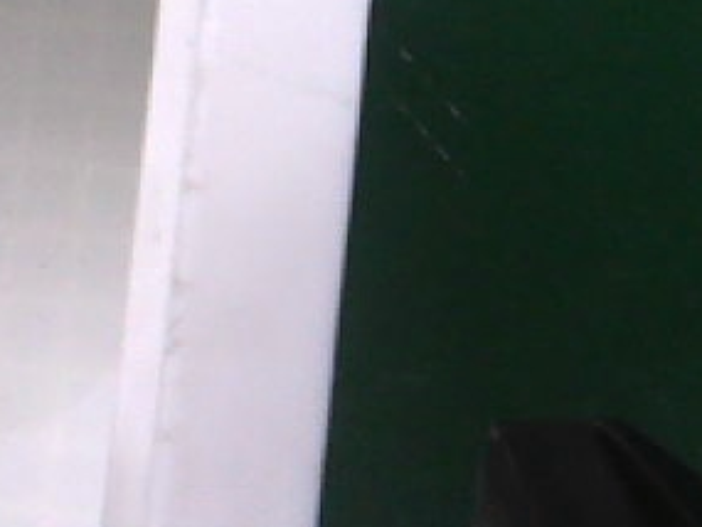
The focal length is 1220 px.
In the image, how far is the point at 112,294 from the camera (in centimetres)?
30.0

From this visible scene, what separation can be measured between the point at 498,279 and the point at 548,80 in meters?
0.053

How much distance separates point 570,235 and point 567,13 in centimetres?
5.7

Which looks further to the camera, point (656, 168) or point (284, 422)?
point (656, 168)

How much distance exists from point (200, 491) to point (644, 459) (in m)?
0.039

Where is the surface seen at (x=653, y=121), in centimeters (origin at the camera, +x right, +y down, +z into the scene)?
(7.6, -3.6, 32.2)

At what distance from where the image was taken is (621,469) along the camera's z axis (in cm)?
11.0

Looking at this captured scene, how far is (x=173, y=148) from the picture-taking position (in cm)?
9.5

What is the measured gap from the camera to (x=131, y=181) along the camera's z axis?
299mm

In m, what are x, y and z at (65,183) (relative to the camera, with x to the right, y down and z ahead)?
(-0.071, -0.020, 0.298)

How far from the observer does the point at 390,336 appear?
0.323m

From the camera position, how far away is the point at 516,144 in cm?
32.2

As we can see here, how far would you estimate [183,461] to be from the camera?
0.095 m

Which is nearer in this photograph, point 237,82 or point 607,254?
point 237,82

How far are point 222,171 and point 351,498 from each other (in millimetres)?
239

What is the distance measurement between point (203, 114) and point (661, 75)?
0.810 feet

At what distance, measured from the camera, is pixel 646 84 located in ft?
1.056

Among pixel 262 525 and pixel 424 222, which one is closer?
pixel 262 525

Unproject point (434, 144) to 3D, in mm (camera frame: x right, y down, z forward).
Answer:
(22, -31, 322)

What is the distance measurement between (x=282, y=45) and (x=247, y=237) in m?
0.015

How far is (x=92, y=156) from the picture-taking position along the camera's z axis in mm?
298
